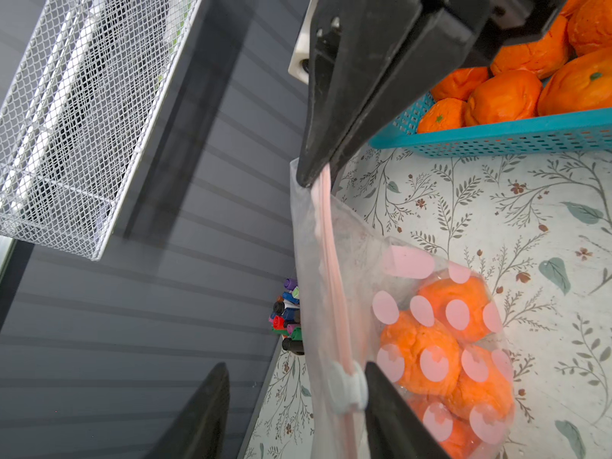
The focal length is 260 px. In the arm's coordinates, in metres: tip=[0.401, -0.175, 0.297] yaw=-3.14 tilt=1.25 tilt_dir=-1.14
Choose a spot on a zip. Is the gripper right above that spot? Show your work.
Zip: at (326, 238)
Spot straight below the gripper: (501, 390)
Gap right in the picture ≈ 0.020 m (measured in the arm's xy plane; from this camera angle, the point appears left of the landing spot)
Gap up in the picture ≈ 0.047 m
Picture right, in the arm's axes = (cos(yaw), sin(yaw)) = (cos(-3.14), sin(-3.14)) = (-1.000, -0.002)
Picture up, in the arm's axes = (-sin(yaw), cos(yaw)) = (0.002, -1.000)
Move = gap right * picture right + gap up * picture up = 0.020 * (-1.000, -0.002) + 0.047 * (0.002, -1.000) = (-0.020, -0.047) m
Target = tip + move = (0.401, -0.175) + (-0.020, -0.047) = (0.381, -0.222) m
Length of the move = sqrt((-0.020)^2 + (-0.047)^2) = 0.051 m
Lined up (within 0.02 m)? 0.051 >= 0.02, so no
